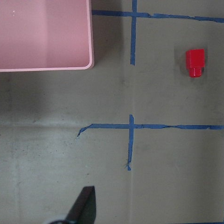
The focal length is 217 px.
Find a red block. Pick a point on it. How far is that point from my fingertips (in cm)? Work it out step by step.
Where the fingertips would meet: pixel (160, 190), depth ~ 16.0 cm
Red block: pixel (194, 62), depth ~ 44.8 cm
Forward = object depth - fingertip depth = 44.8 - 16.0 = 28.8 cm
Right of the fingertips ~ 9.3 cm
Down from the fingertips ~ -16.0 cm
Distance = sqrt(forward**2 + right**2 + down**2) = sqrt(28.8**2 + 9.3**2 + (-16.0)**2) = 34.2 cm
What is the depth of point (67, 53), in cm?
45.0
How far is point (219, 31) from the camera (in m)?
0.478
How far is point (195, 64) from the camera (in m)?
0.449
